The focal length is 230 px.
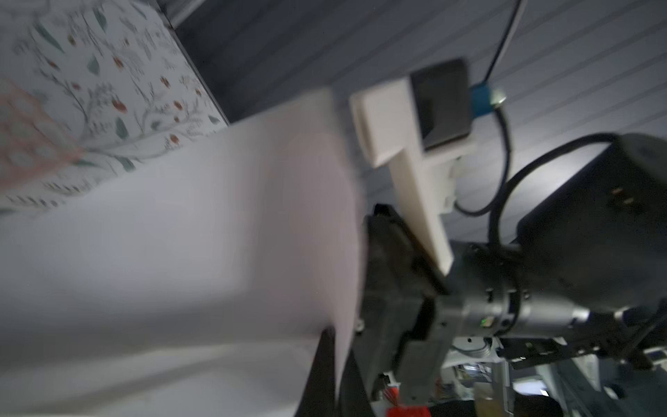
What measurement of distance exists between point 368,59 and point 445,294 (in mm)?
534

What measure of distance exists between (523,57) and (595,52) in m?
0.13

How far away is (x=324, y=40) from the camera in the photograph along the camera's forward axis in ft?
1.67

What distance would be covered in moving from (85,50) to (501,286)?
49.3 centimetres

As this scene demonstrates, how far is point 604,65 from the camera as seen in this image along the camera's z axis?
0.46 meters

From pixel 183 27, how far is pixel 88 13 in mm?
249

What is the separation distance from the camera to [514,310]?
135 millimetres

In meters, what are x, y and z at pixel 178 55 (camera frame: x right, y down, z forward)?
(-0.295, -0.272, 0.444)

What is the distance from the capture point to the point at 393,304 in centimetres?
9.8

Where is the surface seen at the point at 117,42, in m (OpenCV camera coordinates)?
(-0.312, -0.225, 0.339)

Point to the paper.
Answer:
(180, 235)

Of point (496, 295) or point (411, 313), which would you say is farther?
point (496, 295)

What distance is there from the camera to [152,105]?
0.35m

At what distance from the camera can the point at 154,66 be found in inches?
15.13

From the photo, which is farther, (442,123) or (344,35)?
(344,35)

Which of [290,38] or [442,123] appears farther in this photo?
[290,38]

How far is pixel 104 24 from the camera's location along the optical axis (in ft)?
1.08

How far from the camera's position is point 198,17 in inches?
20.38
